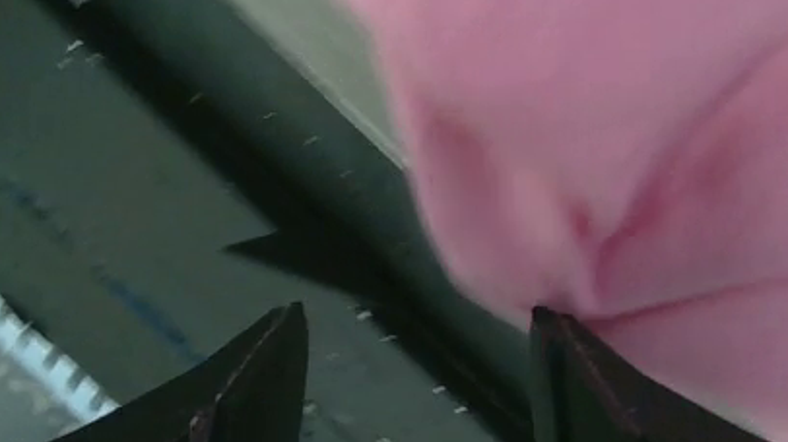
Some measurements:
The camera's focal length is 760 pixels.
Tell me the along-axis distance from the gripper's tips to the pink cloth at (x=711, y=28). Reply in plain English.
The pink cloth at (x=711, y=28): 4.6 cm.

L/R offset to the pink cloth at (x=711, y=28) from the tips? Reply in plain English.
About 5.7 cm right, I think.

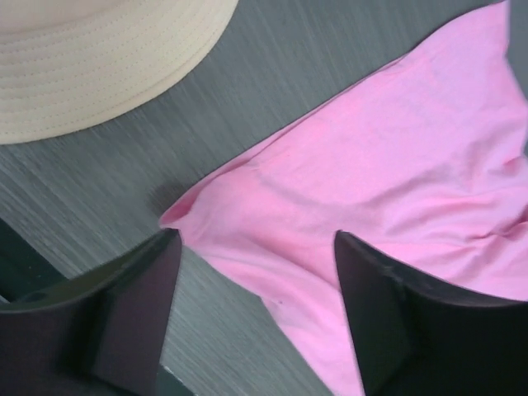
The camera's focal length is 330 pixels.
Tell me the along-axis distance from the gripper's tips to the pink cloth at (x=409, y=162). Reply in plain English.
The pink cloth at (x=409, y=162): 17.7 cm.

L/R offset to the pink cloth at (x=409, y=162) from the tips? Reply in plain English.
About 16.5 cm right, I think.

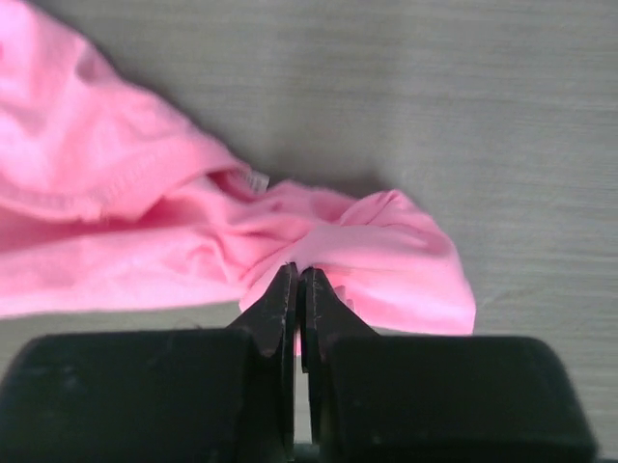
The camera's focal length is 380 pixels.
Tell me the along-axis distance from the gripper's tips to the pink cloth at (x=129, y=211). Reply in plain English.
The pink cloth at (x=129, y=211): 6.4 cm.

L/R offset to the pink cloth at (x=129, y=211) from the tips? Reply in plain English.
About 10.1 cm left, I think.

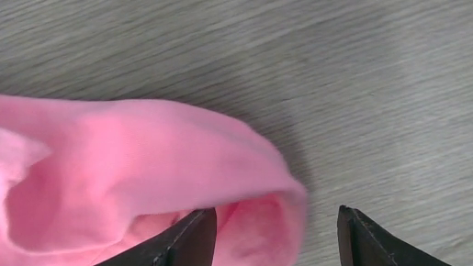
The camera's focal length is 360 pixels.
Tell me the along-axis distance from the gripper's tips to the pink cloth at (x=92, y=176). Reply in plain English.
The pink cloth at (x=92, y=176): 2.1 cm.

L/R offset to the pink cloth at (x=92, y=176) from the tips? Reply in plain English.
About 8.4 cm left, I think.

